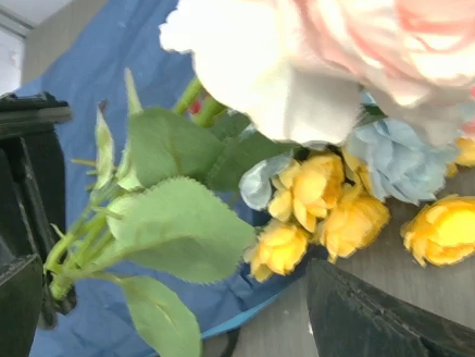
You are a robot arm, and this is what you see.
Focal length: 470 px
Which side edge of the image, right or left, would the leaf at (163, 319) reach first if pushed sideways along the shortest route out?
Left

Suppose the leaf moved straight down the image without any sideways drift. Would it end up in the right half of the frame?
No

